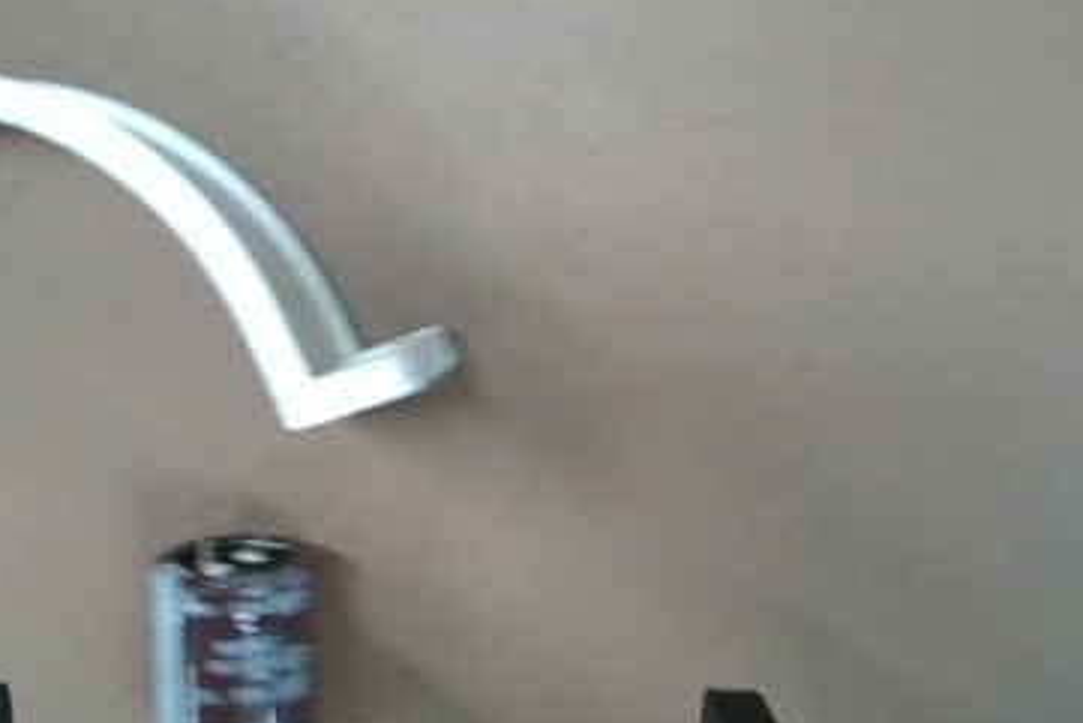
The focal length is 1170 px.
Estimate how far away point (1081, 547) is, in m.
0.201
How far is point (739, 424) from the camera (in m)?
0.211
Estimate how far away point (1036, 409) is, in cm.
20.0
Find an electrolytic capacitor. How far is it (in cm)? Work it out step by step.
Pixel: (241, 679)
Edge pixels: (154, 681), (316, 681)
Size in the image = 316 - 154 = 162 px
Actual size ≈ 3.1 cm
Distance = focal length × actual size / size in the image = 1170 × 3.1 / 162 = 22.4 cm
